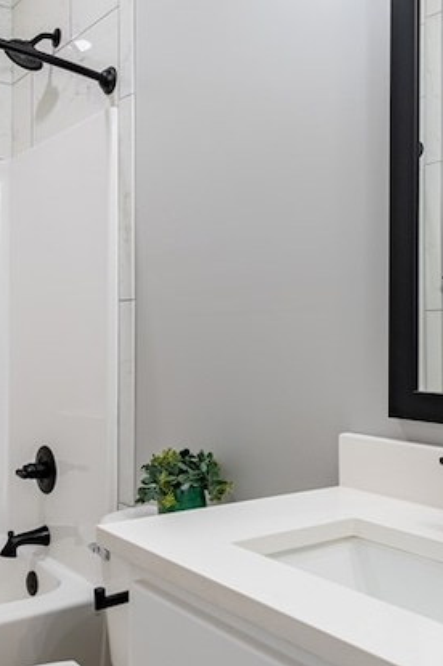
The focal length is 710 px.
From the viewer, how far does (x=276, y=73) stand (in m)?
1.48

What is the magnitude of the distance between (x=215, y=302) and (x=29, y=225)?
98 cm

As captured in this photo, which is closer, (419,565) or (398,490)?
(419,565)

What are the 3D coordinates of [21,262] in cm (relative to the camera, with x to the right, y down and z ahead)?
(-69, -24, 237)

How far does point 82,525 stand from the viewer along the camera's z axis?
1.99 metres

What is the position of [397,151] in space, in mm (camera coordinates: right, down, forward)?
(283, -301, 1239)

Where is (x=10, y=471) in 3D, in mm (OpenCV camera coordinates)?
(-751, 490, 2422)

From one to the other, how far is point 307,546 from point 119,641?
27.6 inches

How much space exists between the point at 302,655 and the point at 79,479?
1.38 m

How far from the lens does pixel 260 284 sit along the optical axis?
152 centimetres

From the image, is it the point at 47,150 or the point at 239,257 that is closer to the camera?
the point at 239,257

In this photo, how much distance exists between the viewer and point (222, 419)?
1616 mm

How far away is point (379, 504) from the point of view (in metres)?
1.18

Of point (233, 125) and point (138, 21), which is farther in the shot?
point (138, 21)

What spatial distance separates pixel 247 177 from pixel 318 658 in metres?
1.06

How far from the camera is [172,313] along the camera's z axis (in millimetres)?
1762

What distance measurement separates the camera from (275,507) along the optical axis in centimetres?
112

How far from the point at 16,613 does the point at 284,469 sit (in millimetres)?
813

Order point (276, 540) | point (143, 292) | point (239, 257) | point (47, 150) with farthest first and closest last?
1. point (47, 150)
2. point (143, 292)
3. point (239, 257)
4. point (276, 540)

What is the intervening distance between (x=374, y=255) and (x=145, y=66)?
35.8 inches

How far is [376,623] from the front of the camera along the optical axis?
0.70 m

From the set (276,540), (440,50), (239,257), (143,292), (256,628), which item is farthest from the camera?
(143,292)

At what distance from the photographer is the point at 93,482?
1.94m
